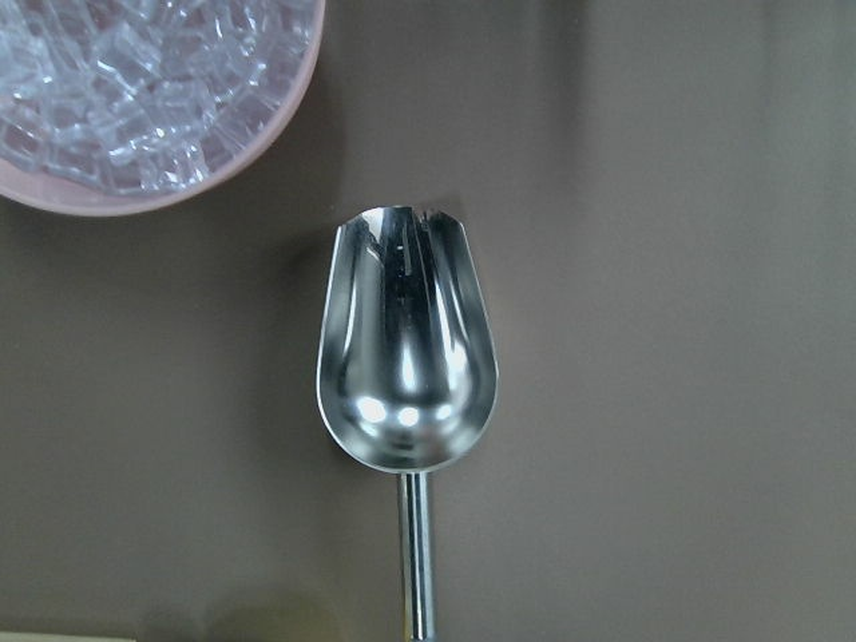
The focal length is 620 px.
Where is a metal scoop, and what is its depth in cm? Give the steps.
Position in the image: (405, 355)
Edge pixels: (321, 412), (481, 432)
Span in pixels = √((481 - 321)² + (432 - 412)²) = 161 px
Physical span ≈ 9.0 cm
Distance from the camera = focal length × physical span / span in pixels = 620 × 9.0 / 161 = 34.7 cm
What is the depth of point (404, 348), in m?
0.344
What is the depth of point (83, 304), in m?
0.364
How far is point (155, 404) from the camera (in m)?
0.373
